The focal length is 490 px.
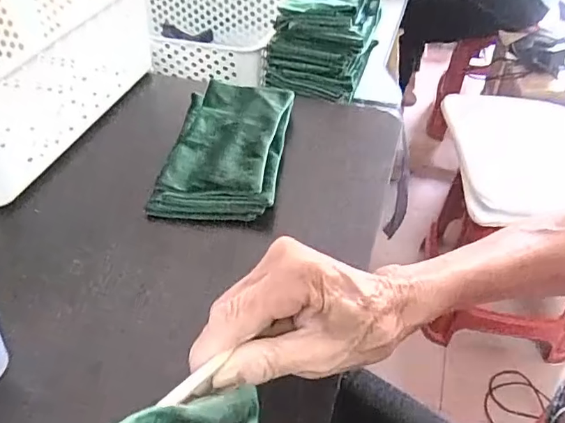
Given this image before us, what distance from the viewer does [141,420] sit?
0.198 m

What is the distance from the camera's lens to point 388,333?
0.267m

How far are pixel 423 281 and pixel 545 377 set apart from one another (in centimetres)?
105.5

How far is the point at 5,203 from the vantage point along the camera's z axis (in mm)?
441

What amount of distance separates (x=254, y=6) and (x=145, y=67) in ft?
0.973

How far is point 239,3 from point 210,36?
0.095 metres

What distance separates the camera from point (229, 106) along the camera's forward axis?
0.521m

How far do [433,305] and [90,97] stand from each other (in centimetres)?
42.4

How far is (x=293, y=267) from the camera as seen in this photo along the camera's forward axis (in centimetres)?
25.3

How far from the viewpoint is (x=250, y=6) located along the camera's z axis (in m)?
0.818

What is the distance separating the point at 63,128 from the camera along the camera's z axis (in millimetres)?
503

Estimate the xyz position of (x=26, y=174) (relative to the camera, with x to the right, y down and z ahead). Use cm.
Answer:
(-23.7, -3.5, 46.6)

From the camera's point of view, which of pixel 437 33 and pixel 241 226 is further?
pixel 437 33

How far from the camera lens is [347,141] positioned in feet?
1.861

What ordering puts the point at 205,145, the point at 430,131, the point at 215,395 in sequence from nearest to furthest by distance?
the point at 215,395
the point at 205,145
the point at 430,131

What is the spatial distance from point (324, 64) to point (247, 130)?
0.206 m

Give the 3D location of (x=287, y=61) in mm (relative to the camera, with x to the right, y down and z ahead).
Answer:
(6, -195, 637)

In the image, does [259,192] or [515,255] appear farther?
[259,192]

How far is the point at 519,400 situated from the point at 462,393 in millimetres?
117

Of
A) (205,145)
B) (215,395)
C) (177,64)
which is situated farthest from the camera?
(177,64)

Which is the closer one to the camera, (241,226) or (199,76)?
(241,226)

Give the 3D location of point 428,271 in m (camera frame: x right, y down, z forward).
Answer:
(0.090, 0.037, 0.302)

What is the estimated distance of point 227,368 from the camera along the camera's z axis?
0.244 m
